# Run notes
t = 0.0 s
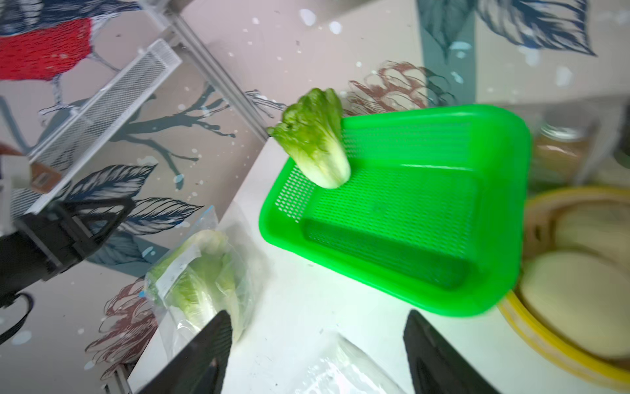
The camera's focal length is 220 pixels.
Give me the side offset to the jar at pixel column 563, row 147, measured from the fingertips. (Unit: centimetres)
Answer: 26.3cm right, roughly.
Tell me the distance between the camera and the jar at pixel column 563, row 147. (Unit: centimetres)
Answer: I'd say 23.6cm.
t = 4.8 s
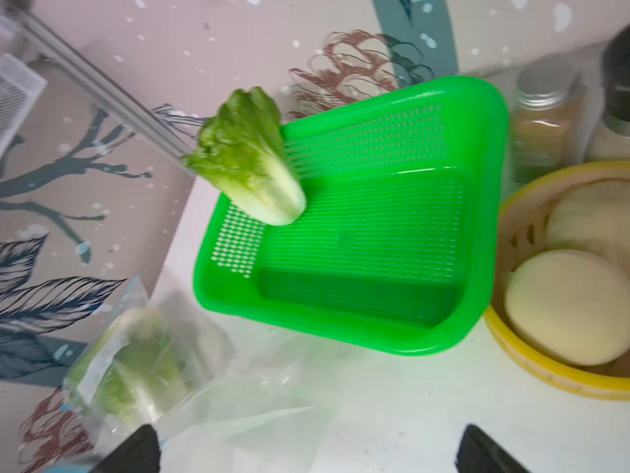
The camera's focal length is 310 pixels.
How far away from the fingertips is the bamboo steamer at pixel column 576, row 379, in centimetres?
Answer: 21.7cm, roughly.
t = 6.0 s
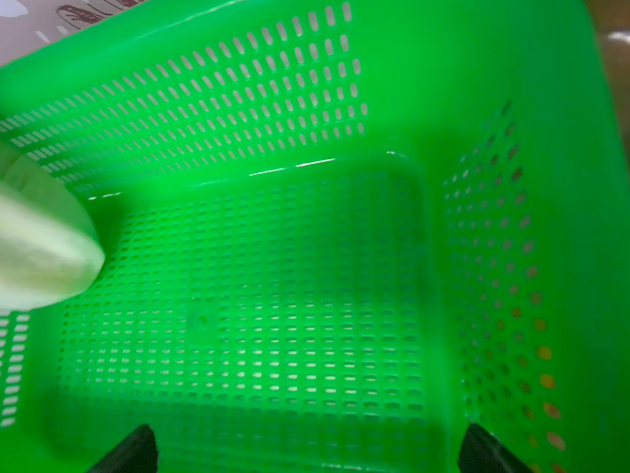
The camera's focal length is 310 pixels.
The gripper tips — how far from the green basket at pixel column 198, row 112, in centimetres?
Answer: The green basket at pixel column 198, row 112 is 16.7cm away.
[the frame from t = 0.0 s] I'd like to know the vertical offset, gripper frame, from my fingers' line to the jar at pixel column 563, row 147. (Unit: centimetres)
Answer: Roughly 2.5cm up.
